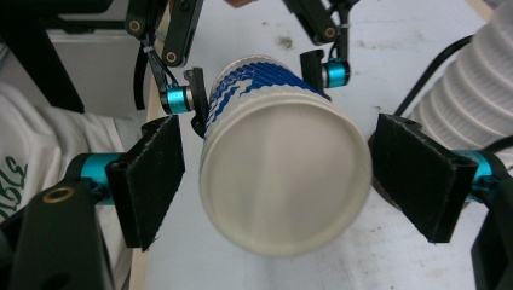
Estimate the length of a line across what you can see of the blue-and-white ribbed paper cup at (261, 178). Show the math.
Physical span ≈ 5.8 cm
Edges: (220, 230), (325, 99)
Span in pixels = √((325 - 220)² + (230 - 99)²) = 168 px
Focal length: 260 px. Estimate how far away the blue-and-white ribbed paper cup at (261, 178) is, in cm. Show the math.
Distance from the camera = focal length · physical span / span in pixels = 260 · 5.8 / 168 = 9.0 cm
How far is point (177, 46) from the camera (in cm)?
13.4
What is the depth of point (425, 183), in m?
0.08
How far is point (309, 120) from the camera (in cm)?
8.9
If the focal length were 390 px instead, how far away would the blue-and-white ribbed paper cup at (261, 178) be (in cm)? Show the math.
Distance from the camera = focal length · physical span / span in pixels = 390 · 5.8 / 168 = 13.5 cm
